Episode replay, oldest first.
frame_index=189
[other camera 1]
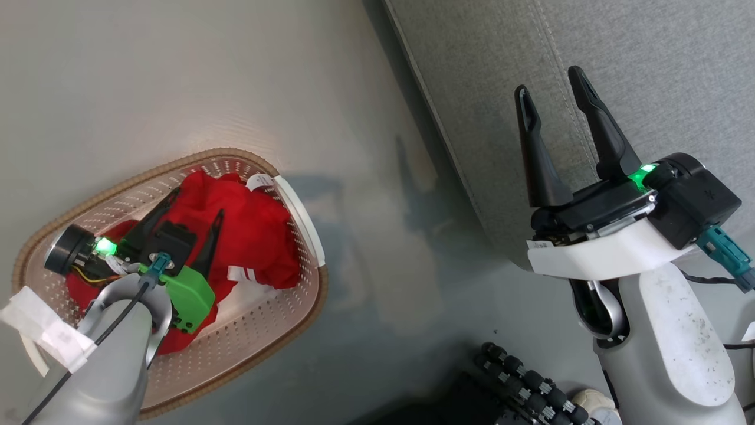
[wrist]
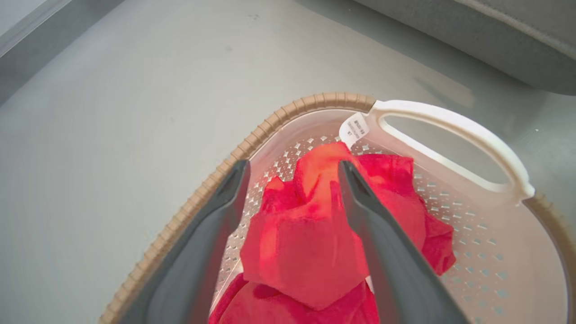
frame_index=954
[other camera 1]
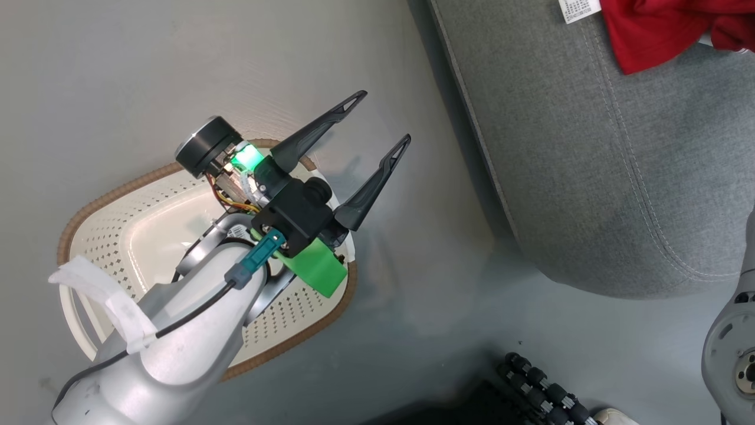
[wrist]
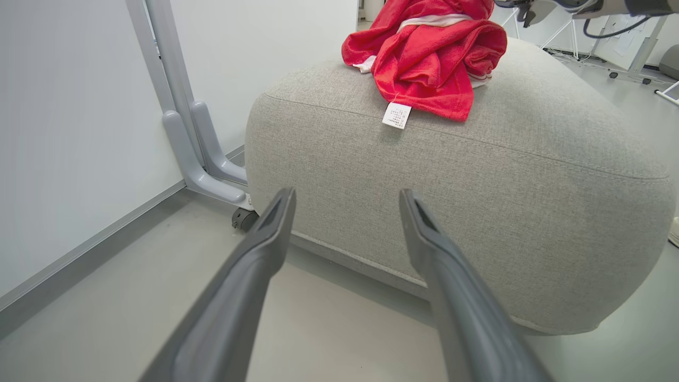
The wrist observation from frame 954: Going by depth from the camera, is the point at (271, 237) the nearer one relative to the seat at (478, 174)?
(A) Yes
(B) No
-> (A) Yes
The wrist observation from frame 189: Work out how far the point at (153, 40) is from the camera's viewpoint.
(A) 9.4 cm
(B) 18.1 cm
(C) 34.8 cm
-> (C) 34.8 cm
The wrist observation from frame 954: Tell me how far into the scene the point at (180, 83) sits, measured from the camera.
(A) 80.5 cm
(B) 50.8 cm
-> (B) 50.8 cm
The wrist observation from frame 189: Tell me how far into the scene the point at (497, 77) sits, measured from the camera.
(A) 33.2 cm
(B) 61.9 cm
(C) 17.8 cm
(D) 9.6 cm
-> (A) 33.2 cm
